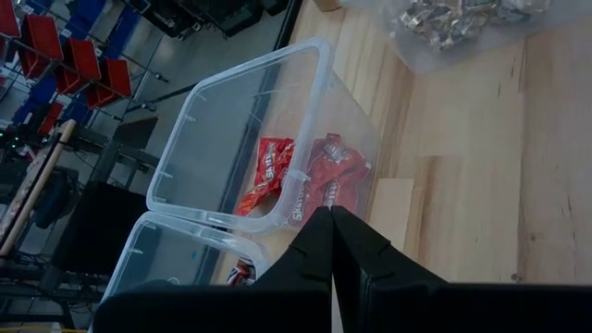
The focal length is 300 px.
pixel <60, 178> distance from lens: 2817mm
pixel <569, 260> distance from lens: 218mm
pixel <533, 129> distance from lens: 266mm
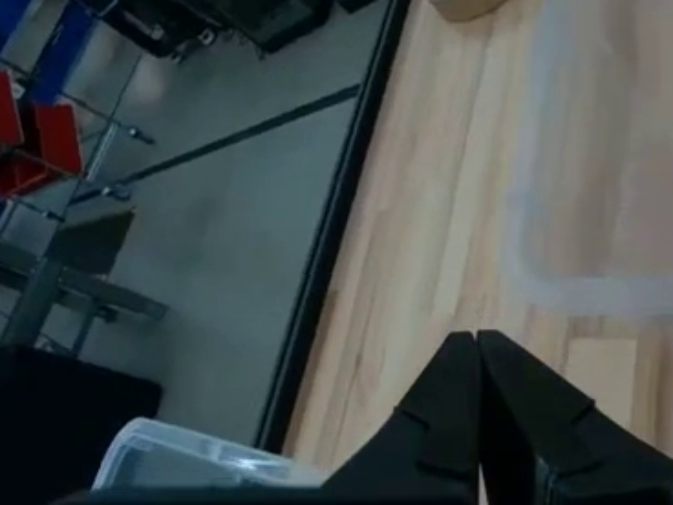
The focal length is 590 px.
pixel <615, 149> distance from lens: 385mm
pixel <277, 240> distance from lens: 2337mm
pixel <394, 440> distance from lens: 66mm
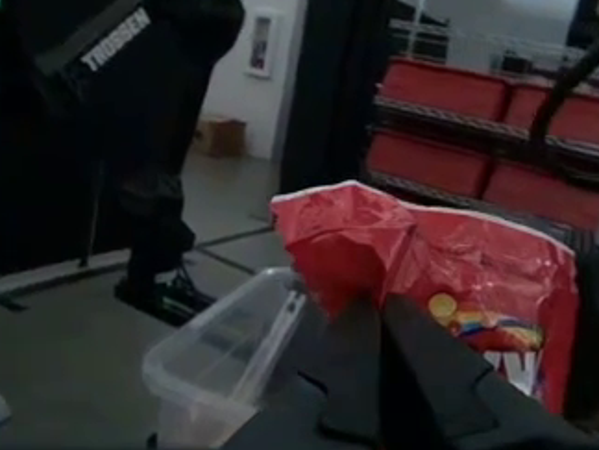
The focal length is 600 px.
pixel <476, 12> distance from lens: 4619mm
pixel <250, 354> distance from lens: 585mm
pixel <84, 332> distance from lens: 2408mm
